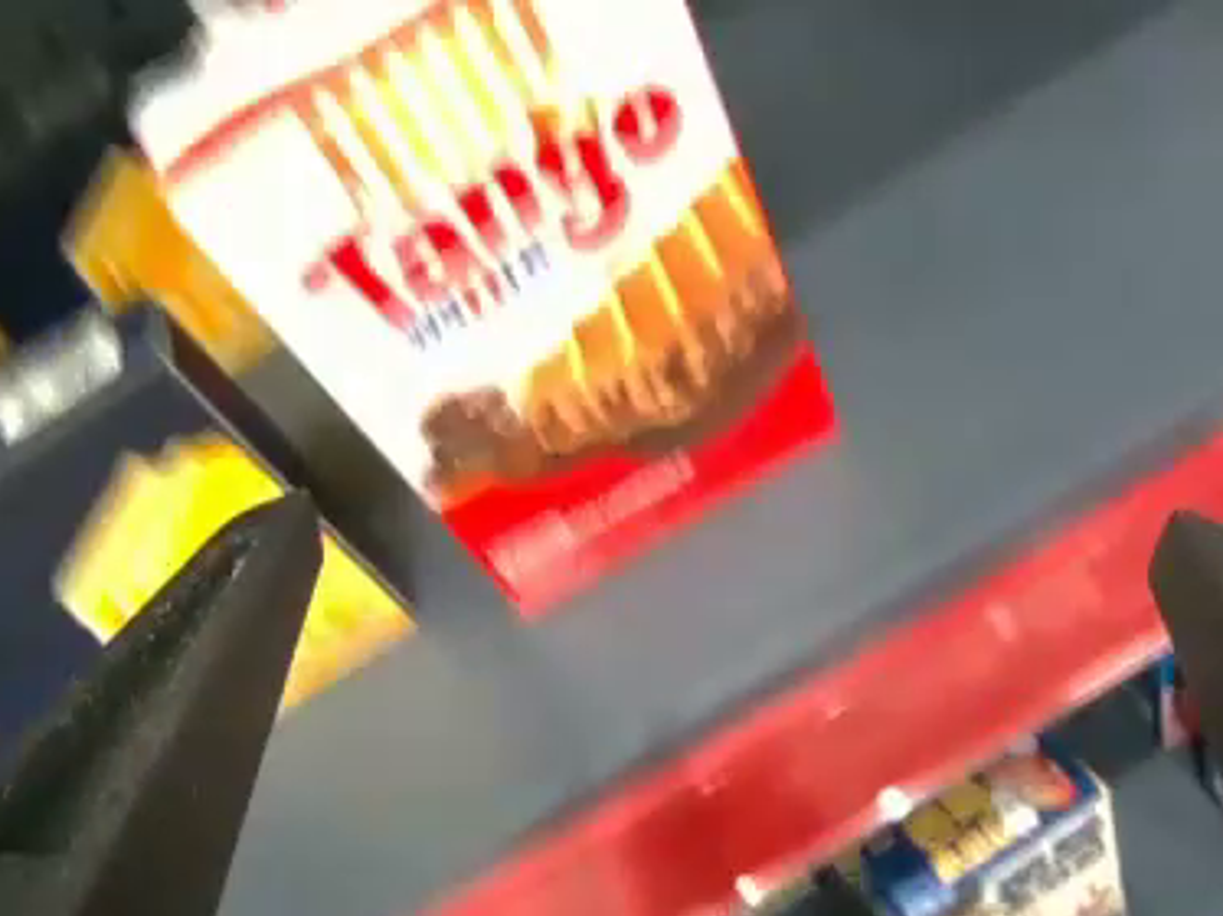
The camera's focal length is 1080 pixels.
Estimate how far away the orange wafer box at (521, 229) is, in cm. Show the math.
Real size ≈ 9.3 cm
Opposite edges: (303, 362), (722, 107)
Size in pixels = √((722 - 303)² + (362 - 107)²) = 490 px
Depth = focal length · real size / size in pixels = 1080 · 9.3 / 490 = 20.5 cm
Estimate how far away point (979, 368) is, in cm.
27.6
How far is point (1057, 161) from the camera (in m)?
0.308
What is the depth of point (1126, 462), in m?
0.246
